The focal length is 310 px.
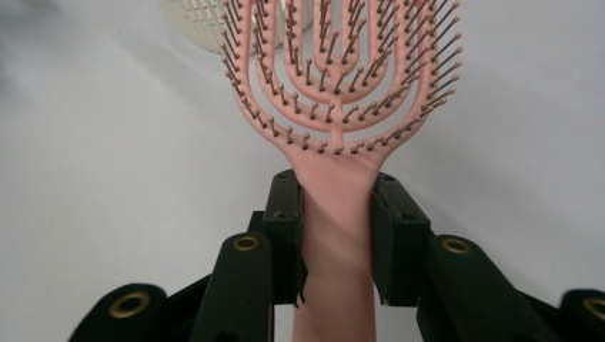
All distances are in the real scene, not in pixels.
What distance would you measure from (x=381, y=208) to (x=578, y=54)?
236 millimetres

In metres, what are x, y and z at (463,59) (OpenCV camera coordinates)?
(0.118, -0.082, 0.225)

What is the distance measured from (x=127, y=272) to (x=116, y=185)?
63mm

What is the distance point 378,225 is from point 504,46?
0.220 m

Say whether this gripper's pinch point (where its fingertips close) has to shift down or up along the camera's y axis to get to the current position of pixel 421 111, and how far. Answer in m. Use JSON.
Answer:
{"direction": "up", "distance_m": 0.023}

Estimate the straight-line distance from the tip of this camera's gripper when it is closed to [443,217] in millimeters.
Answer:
99

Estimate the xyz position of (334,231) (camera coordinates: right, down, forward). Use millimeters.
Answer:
(9, 17, 85)

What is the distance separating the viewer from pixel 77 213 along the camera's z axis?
0.210m

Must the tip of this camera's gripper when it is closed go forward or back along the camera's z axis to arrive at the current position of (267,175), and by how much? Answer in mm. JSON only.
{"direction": "forward", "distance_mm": 91}

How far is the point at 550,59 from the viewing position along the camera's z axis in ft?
0.707

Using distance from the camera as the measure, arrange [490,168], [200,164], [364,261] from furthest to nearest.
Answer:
[200,164] → [490,168] → [364,261]

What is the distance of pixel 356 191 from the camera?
8.7 centimetres

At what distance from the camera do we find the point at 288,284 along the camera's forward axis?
0.073 m

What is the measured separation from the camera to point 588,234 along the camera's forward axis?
164 mm

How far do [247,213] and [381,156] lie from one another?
124mm

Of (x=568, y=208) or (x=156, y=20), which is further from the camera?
(x=156, y=20)

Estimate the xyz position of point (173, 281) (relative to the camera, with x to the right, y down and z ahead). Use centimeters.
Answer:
(-7.5, 6.5, 18.1)

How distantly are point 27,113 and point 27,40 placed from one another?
0.098m

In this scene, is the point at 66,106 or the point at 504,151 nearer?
the point at 504,151

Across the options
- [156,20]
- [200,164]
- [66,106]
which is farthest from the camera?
[156,20]

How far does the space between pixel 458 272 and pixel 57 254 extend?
236 mm

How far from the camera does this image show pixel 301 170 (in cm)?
8.8

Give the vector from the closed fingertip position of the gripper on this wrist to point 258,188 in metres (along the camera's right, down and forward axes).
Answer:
(-0.036, 0.005, 0.088)

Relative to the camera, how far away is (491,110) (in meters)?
0.204

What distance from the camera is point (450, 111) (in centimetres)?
20.7

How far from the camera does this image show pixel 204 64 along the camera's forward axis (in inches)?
10.05

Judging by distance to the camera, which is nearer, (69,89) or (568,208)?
(568,208)
